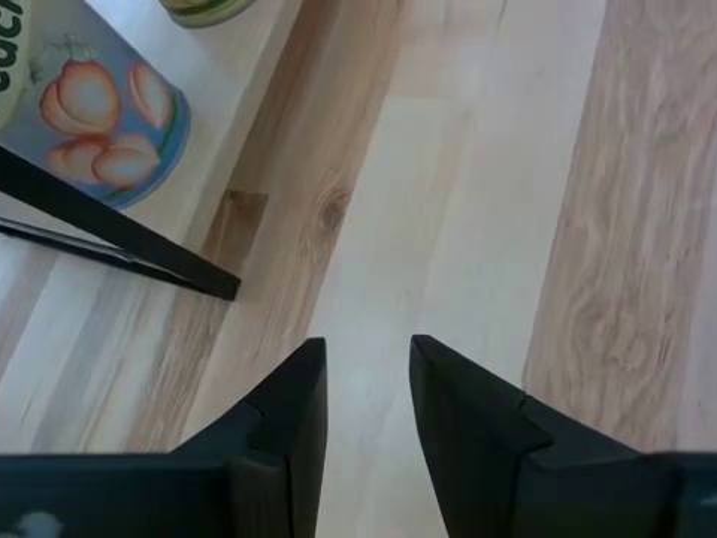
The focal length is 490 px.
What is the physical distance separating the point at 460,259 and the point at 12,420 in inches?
9.74

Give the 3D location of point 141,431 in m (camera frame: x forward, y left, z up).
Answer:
(0.217, 0.102, -0.076)

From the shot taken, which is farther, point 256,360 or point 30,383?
point 30,383

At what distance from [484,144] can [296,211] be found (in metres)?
0.089

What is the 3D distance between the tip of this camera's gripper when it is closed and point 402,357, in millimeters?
84

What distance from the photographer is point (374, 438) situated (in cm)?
18.4

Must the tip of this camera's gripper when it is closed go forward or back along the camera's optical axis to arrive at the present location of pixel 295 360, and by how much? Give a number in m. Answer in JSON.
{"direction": "back", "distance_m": 0.019}

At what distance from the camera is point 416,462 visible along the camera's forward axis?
17.6cm

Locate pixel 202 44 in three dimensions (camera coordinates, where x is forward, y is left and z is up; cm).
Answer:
(22.4, 7.4, 10.6)

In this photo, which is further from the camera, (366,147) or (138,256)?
(366,147)

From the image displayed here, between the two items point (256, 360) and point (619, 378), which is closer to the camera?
point (619, 378)

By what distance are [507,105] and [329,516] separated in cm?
18.3

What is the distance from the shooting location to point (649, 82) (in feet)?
0.647

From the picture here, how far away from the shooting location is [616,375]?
166 millimetres

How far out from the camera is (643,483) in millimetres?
41

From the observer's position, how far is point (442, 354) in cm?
9.5

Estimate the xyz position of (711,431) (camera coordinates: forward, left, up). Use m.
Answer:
(0.154, -0.107, -0.049)

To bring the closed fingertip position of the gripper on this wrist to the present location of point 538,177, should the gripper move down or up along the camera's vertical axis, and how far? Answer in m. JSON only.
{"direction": "up", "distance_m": 0.057}

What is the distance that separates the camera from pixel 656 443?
0.513 feet

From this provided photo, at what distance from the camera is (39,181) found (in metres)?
0.130

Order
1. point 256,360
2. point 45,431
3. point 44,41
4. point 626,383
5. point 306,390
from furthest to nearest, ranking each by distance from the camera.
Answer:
point 45,431, point 256,360, point 626,383, point 44,41, point 306,390

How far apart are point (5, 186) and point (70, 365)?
153 mm

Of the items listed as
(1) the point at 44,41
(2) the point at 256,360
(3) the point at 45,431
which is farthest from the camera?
(3) the point at 45,431

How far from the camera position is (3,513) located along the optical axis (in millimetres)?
34

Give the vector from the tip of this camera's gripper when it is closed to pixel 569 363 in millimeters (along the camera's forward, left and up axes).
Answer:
(62, -71, -13)

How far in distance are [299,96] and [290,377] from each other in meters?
0.206

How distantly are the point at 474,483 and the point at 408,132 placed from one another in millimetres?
179
